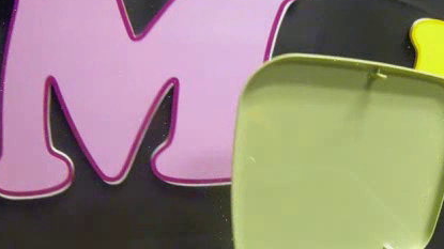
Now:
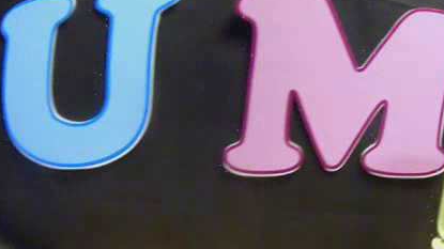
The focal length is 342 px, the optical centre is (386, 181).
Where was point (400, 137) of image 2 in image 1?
[201, 128]
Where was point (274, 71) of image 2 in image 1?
[29, 53]
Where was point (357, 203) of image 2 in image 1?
[162, 224]
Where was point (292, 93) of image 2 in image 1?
[49, 81]
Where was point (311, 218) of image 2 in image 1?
out of view
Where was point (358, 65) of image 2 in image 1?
[136, 32]
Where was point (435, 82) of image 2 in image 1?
[250, 48]
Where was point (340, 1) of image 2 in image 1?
out of view
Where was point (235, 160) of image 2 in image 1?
out of view
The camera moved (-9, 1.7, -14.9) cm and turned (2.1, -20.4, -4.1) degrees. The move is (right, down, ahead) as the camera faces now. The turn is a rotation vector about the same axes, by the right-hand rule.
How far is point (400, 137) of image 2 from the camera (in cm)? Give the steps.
Same point in image 1: (201, 128)
Lens distortion: too large to triangulate
Depth by eye ≈ 52.5 cm
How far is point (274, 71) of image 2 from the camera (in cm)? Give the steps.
Same point in image 1: (29, 53)
Lens distortion: too large to triangulate
Depth by eye ≈ 42.4 cm
